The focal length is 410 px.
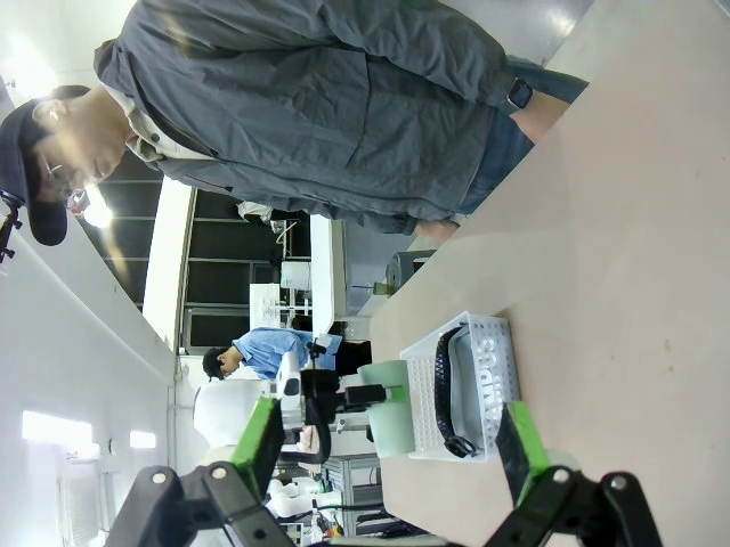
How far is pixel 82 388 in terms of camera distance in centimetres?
248.4

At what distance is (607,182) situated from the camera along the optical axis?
15.45 inches

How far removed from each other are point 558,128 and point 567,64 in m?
1.30

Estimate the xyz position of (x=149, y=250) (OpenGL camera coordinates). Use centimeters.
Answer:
(-278.3, 40.8, -483.9)

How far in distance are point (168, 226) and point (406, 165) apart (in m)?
5.27

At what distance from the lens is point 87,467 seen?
2.30 m

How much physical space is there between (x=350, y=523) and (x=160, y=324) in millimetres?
3849

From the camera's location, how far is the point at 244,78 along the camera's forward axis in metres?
0.51

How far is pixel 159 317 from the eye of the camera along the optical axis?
15.712 ft

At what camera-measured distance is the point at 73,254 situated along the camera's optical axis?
2395mm

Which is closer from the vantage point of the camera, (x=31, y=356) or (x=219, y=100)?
(x=219, y=100)

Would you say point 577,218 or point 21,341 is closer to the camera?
point 577,218

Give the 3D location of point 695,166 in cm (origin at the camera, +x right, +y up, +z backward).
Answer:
(29.7, 10.4, -27.8)

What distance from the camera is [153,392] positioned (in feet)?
13.61

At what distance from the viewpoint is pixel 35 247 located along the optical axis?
6.214 feet

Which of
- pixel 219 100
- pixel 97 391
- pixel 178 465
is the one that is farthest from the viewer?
pixel 178 465

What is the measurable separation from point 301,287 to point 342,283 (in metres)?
2.36

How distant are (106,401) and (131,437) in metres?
0.66

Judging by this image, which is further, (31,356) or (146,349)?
(146,349)

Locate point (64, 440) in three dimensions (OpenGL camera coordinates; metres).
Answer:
(-1.985, -1.046, -2.067)

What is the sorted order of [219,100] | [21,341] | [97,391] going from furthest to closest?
[97,391] > [21,341] > [219,100]

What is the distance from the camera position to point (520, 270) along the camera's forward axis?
55.2 centimetres

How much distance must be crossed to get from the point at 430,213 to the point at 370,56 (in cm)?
33.3
